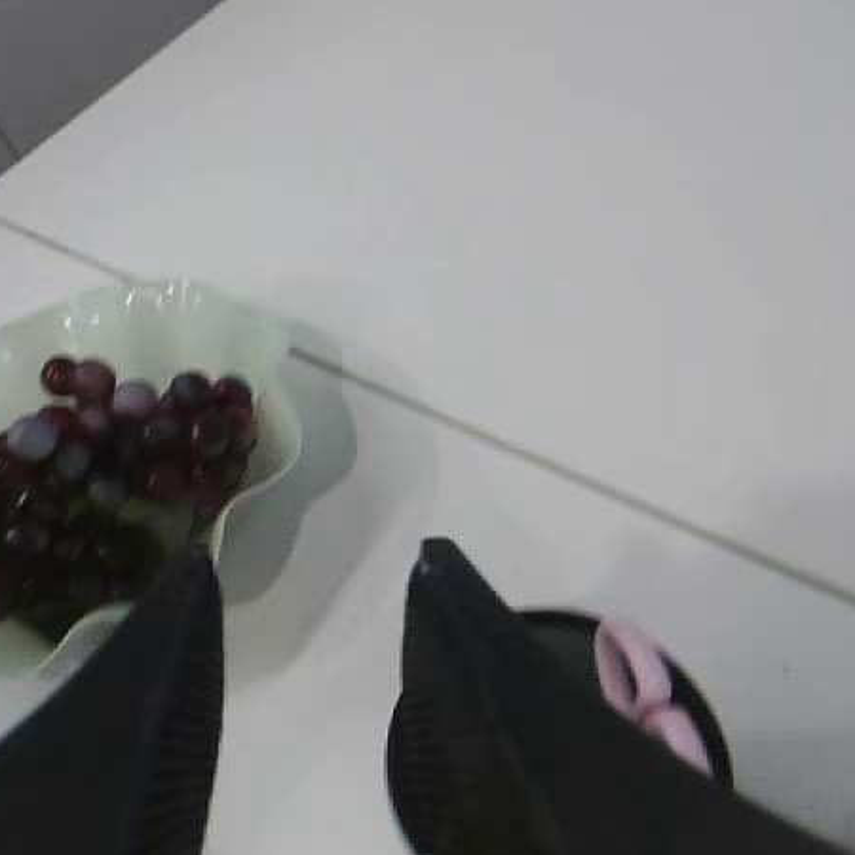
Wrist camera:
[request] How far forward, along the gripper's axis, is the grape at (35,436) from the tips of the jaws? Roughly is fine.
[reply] Approximately 9 in.
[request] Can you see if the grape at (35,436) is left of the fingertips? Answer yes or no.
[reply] Yes.
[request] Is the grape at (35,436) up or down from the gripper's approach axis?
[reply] Down.
